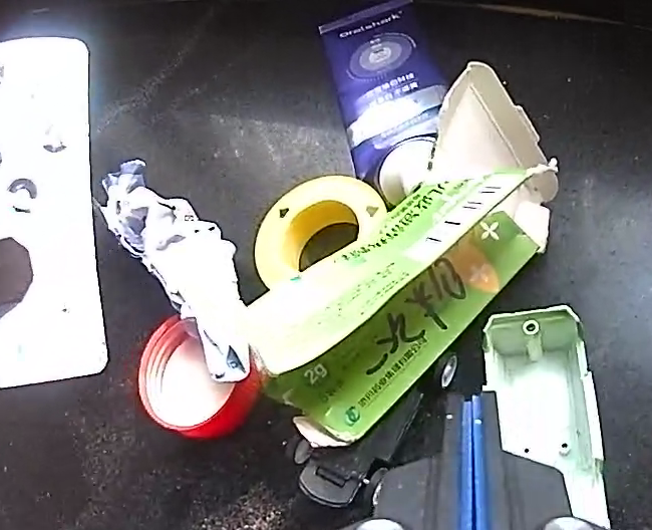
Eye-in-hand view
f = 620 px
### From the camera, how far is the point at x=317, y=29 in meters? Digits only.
0.336

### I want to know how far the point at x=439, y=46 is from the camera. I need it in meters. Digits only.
0.294

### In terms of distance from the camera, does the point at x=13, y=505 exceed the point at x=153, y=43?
no

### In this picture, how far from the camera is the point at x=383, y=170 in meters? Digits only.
0.238

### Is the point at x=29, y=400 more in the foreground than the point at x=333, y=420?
no

